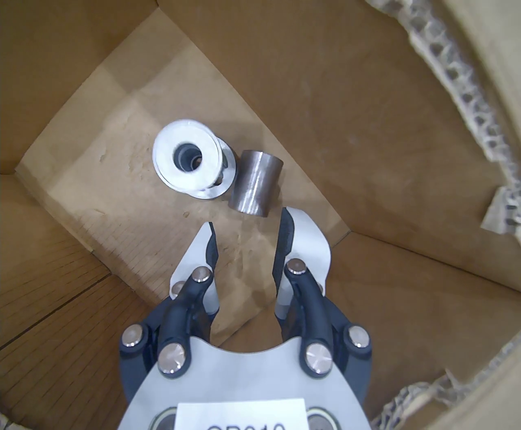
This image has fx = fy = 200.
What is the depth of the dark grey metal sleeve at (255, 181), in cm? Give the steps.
Real span ≈ 5.2 cm
Edge pixels: (247, 214), (263, 152)
Apparent span = √((263 − 247)² + (214 − 152)²) = 64 px
Depth = focal length × real span / apparent span = 200 × 5.2 / 64 = 16.2 cm
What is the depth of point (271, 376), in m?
0.053
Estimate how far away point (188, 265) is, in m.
0.092
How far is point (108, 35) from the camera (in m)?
0.155
